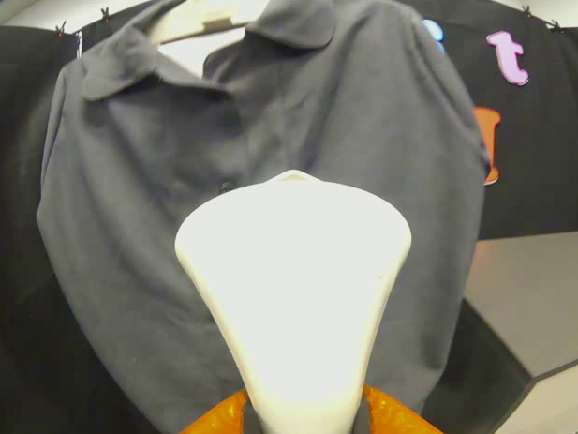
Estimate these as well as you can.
1. how far away is pixel <485, 82> from the camera in this shot
Report lengths in centimeters.
83.3 cm
2. What's the camera depth reading for pixel <453, 64>, in centimeters?
81.6 cm
3. Distance of pixel <529, 184> from the lens, in centimeters?
94.0 cm
4. Between pixel <529, 184> and pixel <453, 64>, how far is it, in centimeters?
62.8 cm
5. the depth at pixel <547, 212>, in centimeters?
95.7 cm
6. What is the distance between pixel <526, 114> and pixel <485, 82>, measured point to point, in centimeters?
23.9 cm
7. I want to know how far pixel <526, 114> is from the camera. Report lengths in centimeters.
85.1 cm
